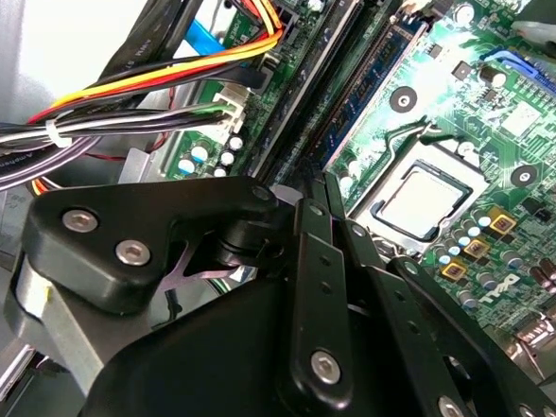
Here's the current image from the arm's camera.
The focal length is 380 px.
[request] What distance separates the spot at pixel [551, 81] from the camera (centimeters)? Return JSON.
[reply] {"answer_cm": 15}
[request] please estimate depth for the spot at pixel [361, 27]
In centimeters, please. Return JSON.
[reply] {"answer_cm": 14}
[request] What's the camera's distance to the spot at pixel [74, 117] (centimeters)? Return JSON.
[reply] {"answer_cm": 12}
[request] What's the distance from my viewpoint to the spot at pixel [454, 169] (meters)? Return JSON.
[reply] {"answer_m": 0.18}
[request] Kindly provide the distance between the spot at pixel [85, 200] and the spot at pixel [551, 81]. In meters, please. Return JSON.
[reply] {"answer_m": 0.17}
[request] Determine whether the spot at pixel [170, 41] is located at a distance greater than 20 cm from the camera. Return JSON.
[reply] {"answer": false}
